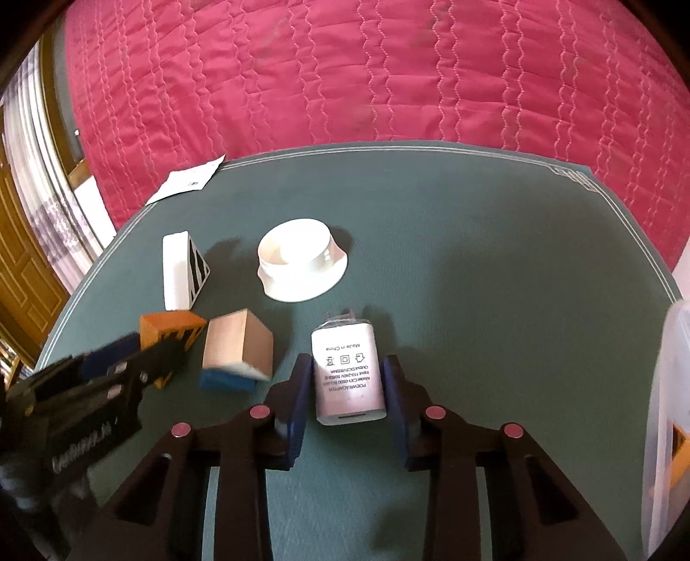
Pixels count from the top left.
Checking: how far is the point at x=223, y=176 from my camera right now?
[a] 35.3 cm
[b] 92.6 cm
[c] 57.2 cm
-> [a] 35.3 cm
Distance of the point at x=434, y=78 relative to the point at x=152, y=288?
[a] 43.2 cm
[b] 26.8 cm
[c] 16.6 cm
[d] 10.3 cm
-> [a] 43.2 cm
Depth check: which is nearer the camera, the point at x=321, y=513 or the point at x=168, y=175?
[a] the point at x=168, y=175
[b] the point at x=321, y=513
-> [b] the point at x=321, y=513
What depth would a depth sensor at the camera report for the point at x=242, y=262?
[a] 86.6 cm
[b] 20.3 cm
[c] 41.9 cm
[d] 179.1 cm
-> [b] 20.3 cm
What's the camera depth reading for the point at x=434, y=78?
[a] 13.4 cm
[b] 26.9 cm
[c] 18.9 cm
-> [b] 26.9 cm
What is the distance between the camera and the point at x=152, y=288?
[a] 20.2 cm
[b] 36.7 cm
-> [a] 20.2 cm
